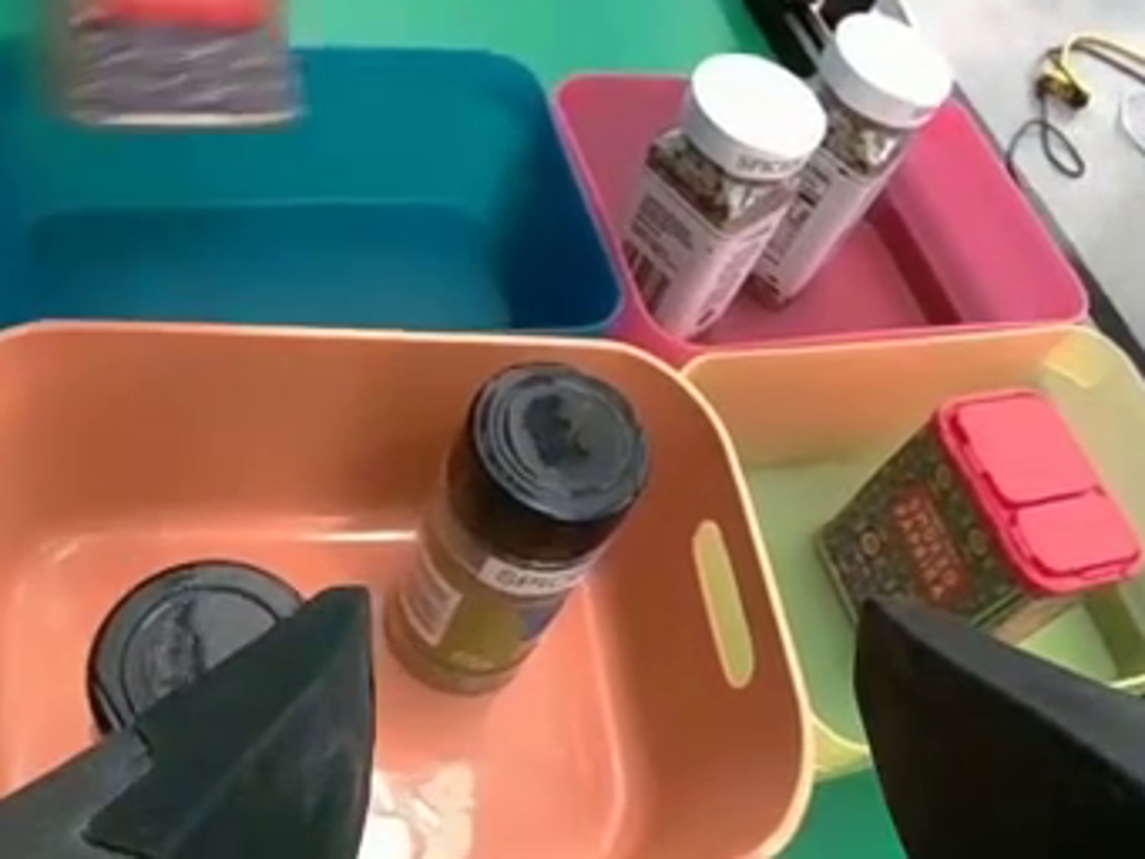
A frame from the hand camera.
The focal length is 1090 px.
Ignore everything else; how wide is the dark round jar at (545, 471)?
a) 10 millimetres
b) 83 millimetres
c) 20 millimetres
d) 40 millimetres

d

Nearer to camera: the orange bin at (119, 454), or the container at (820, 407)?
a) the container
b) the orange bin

b

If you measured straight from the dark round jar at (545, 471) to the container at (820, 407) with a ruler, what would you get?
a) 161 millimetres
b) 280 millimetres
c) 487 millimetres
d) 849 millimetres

a

